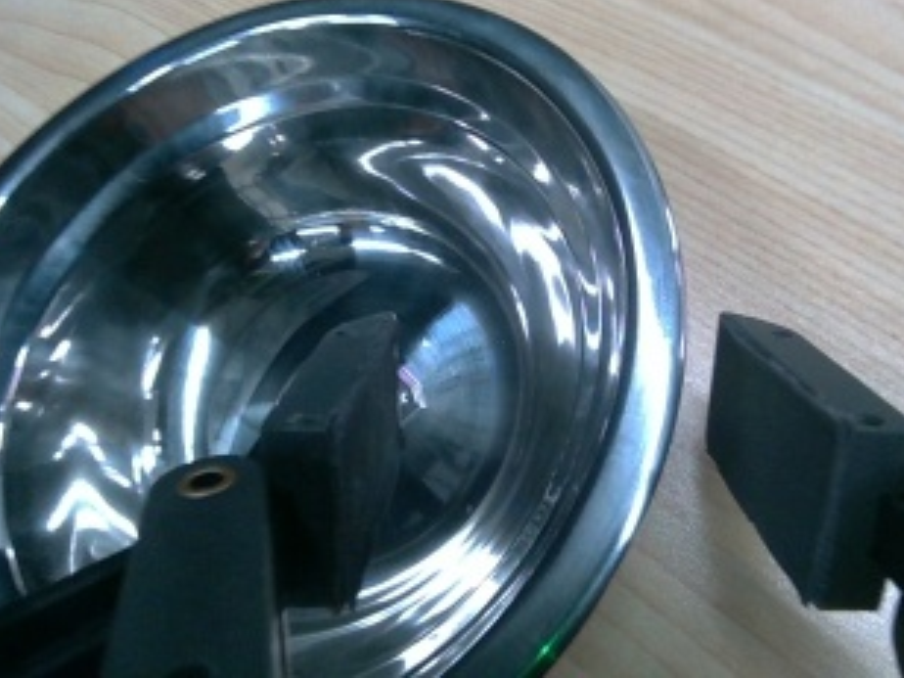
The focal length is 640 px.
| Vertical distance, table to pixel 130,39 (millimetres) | 0 |
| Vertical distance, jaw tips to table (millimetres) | 17 |
